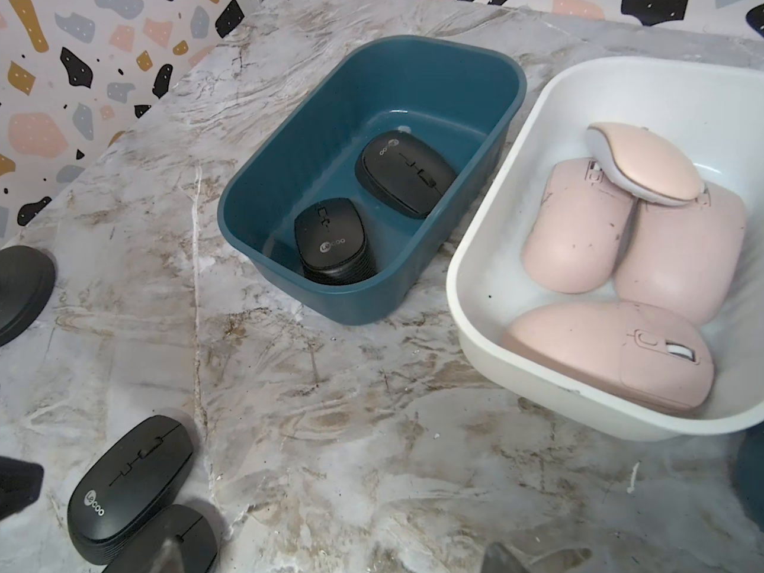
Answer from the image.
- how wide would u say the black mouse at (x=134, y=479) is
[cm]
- 5.6 cm
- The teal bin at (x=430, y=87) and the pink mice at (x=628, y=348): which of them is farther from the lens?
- the teal bin
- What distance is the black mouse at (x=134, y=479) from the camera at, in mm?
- 267 mm
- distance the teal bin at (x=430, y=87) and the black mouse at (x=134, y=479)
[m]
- 0.393 m
